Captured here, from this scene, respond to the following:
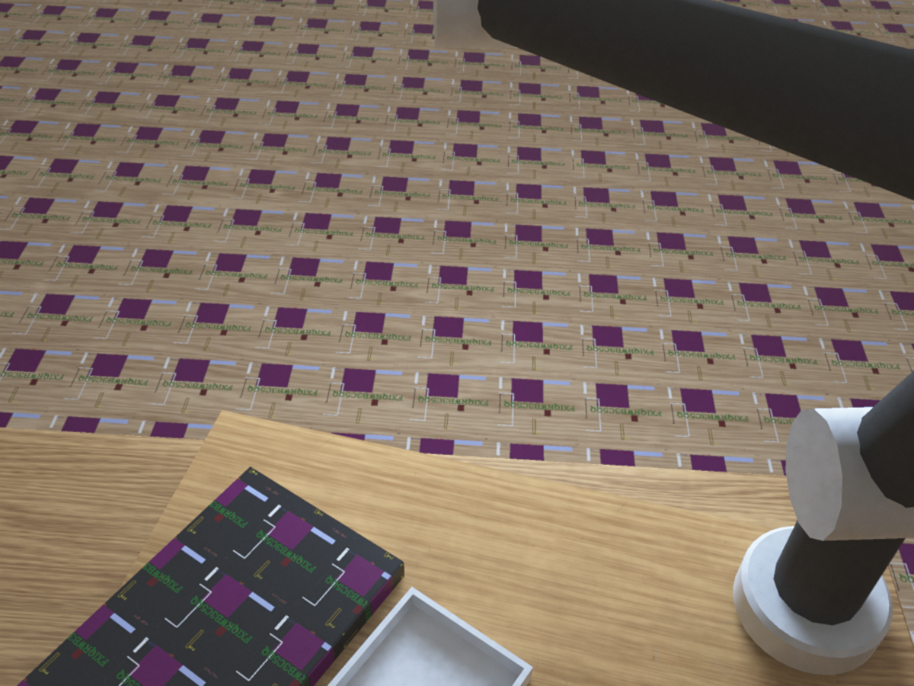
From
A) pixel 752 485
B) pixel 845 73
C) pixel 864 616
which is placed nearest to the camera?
pixel 845 73

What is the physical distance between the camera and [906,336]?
7.289 ft

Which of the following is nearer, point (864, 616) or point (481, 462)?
point (864, 616)

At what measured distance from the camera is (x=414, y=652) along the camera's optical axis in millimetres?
696

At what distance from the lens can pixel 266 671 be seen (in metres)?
0.664

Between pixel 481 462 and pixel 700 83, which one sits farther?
pixel 481 462

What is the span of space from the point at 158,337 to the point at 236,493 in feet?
4.868

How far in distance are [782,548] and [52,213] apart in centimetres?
225.7

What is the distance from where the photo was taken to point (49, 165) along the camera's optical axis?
8.650 ft

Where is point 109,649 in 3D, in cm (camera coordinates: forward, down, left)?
(67.3, 22.1, 25.1)

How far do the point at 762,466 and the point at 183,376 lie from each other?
1264 mm

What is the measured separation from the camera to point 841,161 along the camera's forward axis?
1.518ft

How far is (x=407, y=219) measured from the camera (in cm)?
249.8

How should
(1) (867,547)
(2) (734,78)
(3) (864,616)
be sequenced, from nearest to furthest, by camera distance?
(2) (734,78), (1) (867,547), (3) (864,616)

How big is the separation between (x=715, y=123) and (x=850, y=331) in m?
1.864

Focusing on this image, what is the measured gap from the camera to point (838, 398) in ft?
6.806

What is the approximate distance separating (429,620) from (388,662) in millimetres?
46

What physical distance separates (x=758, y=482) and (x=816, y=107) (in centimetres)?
44.0

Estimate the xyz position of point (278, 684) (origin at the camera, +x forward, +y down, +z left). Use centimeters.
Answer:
(65.8, 24.0, 12.6)

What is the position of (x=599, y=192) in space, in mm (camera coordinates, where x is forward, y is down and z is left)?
(2608, -421, -397)

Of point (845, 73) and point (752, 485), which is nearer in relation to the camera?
point (845, 73)

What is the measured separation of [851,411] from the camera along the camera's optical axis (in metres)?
0.597

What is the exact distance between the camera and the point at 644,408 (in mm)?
2040
